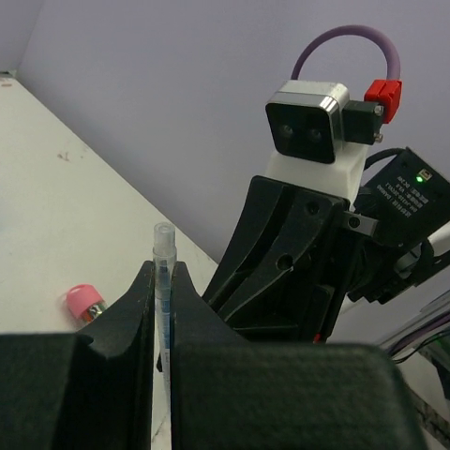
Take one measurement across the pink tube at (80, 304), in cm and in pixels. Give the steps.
Physical size ≈ 4.3 cm
Endpoints: (70, 312), (97, 292)
Size in the image = √((97 − 70)² + (312 − 292)²) = 34 px
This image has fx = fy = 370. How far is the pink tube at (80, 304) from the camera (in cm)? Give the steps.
Distance from the camera = focal length × physical size ÷ size in the image = 370 × 4.3 ÷ 34 = 46.8 cm
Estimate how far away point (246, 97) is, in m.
0.70
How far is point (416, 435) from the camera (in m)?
0.03
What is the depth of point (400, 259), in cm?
30.1
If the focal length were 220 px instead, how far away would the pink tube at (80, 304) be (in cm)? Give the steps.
Distance from the camera = focal length × physical size ÷ size in the image = 220 × 4.3 ÷ 34 = 27.8 cm
